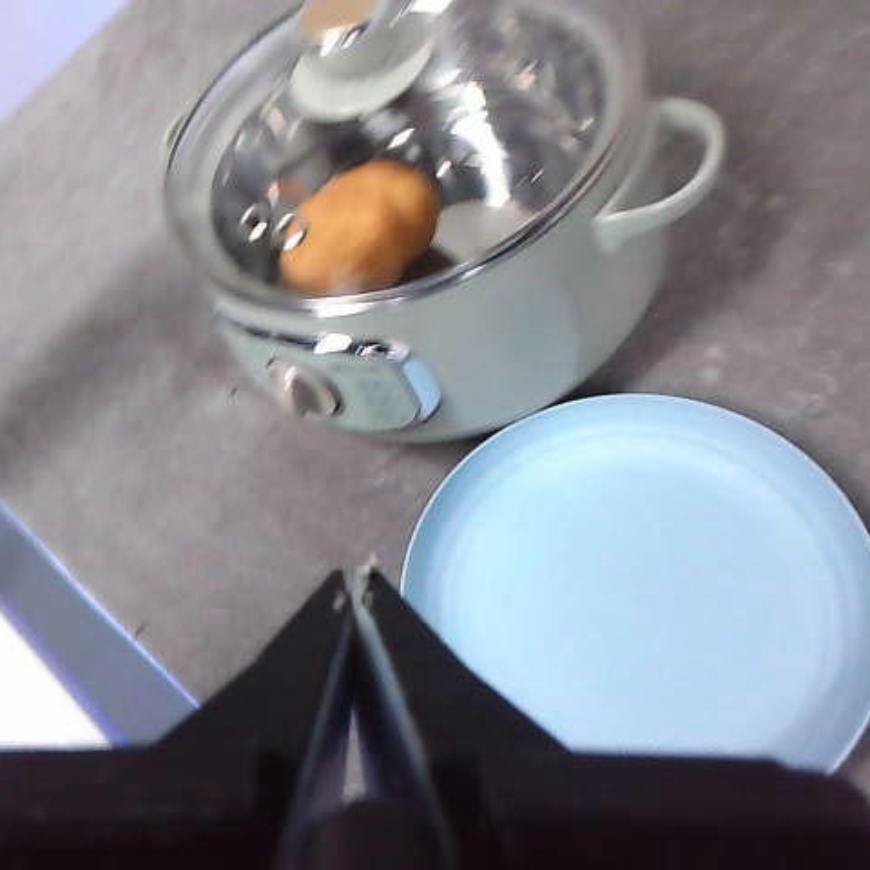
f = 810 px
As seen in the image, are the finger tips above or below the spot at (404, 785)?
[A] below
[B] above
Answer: B
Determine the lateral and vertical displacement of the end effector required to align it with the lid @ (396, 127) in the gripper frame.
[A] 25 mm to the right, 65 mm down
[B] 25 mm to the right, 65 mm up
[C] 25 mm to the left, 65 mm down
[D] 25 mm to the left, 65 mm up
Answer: B
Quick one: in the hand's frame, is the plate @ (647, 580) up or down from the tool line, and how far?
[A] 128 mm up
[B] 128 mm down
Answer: B
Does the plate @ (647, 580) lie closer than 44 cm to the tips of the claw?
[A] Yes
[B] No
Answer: A
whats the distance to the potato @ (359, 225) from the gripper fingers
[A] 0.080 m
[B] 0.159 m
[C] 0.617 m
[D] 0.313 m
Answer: D
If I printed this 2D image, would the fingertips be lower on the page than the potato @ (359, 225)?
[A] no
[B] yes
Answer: B
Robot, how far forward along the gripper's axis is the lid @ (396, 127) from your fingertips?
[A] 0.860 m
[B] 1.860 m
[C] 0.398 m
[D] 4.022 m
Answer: C
